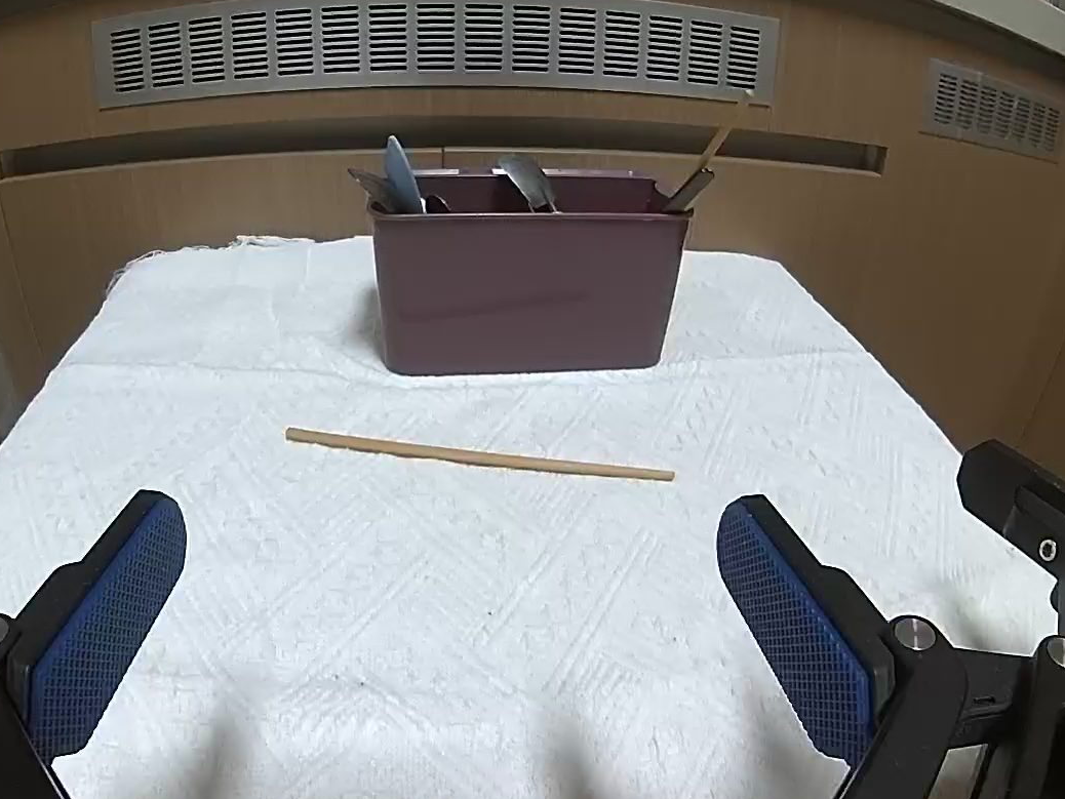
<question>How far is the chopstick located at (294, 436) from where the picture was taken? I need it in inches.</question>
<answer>The camera is 13.0 in from the chopstick located at (294, 436).</answer>
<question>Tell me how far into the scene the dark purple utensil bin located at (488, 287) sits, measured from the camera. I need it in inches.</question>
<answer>Roughly 14.1 in.</answer>
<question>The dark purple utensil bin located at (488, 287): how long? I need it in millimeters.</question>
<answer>close to 178 mm</answer>
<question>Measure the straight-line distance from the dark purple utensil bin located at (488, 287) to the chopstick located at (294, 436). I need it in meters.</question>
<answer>Around 0.137 m.</answer>
